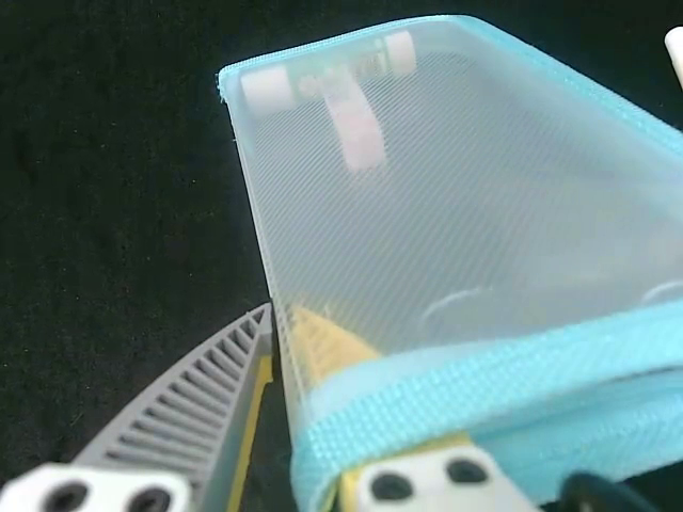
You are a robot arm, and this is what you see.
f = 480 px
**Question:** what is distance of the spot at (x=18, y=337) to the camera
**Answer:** The spot at (x=18, y=337) sits about 9.5 in away.

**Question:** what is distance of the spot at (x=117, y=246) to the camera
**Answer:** The spot at (x=117, y=246) sits about 9.4 in away.

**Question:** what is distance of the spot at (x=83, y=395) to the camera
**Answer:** The spot at (x=83, y=395) sits about 9.4 in away.

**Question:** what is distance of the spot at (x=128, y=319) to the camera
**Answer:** The spot at (x=128, y=319) sits about 9.2 in away.

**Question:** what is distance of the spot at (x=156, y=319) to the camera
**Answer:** The spot at (x=156, y=319) sits about 9.2 in away.

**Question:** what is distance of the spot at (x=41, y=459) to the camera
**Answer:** The spot at (x=41, y=459) sits about 9.6 in away.

